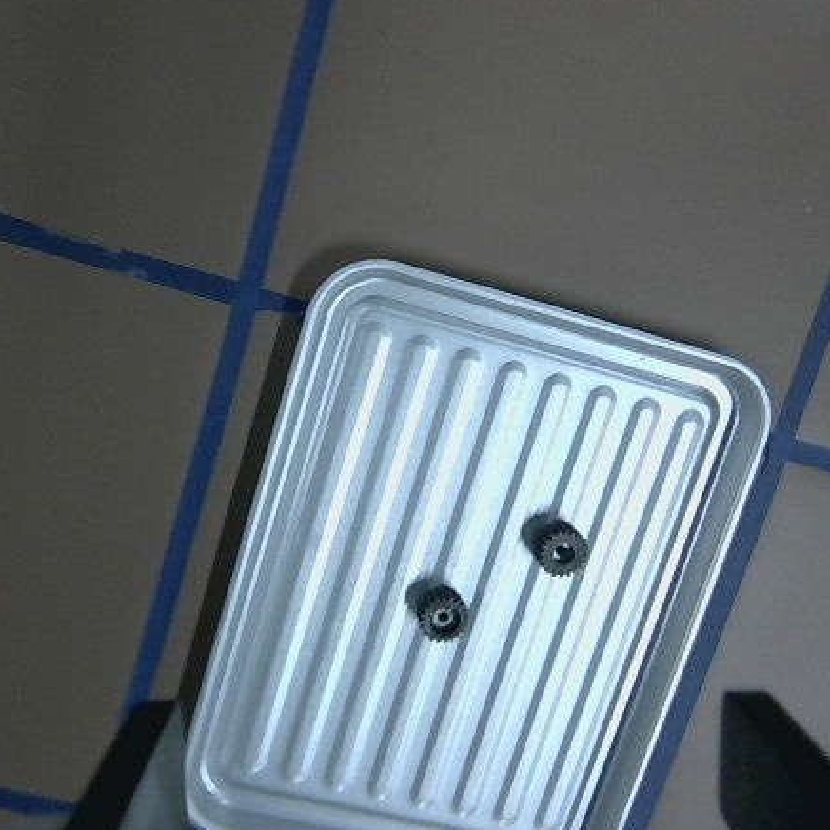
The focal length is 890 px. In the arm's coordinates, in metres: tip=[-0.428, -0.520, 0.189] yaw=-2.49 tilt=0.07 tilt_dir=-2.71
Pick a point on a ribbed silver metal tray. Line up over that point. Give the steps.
Ribbed silver metal tray: pixel (377, 417)
Spot straight below the gripper: (373, 472)
Offset right in the picture: about 0.003 m
Offset up in the picture: about 0.023 m
Picture right, in the arm's axes = (cos(yaw), sin(yaw)) = (cos(-2.49), sin(-2.49)) = (-0.795, -0.606)
Picture up, in the arm's axes = (-sin(yaw), cos(yaw)) = (0.606, -0.795)
Move = offset right * picture right + offset up * picture up = 0.003 * (-0.795, -0.606) + 0.023 * (0.606, -0.795) = (0.012, -0.020) m
New position = tip + move = (-0.428, -0.520) + (0.012, -0.020) = (-0.416, -0.540) m
Length of the move = sqrt(0.012^2 + (-0.020)^2) = 0.023 m
Already lined up (within 0.02 m)? 0.023 >= 0.02, so no
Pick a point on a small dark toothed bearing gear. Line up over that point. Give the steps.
Small dark toothed bearing gear: pixel (440, 613)
Spot straight below the gripper: (373, 472)
Offset right in the picture: about 0.027 m
Offset up in the picture: about -0.063 m
Picture right, in the arm's axes = (cos(yaw), sin(yaw)) = (cos(-2.49), sin(-2.49)) = (-0.795, -0.606)
Picture up, in the arm's axes = (-sin(yaw), cos(yaw)) = (0.606, -0.795)
Move = offset right * picture right + offset up * picture up = 0.027 * (-0.795, -0.606) + (-0.063) * (0.606, -0.795) = (-0.060, 0.034) m
New position = tip + move = (-0.428, -0.520) + (-0.060, 0.034) = (-0.488, -0.486) m
Length of the move = sqrt((-0.060)^2 + 0.034^2) = 0.069 m
Already lined up (within 0.02 m)? 0.069 >= 0.02, so no
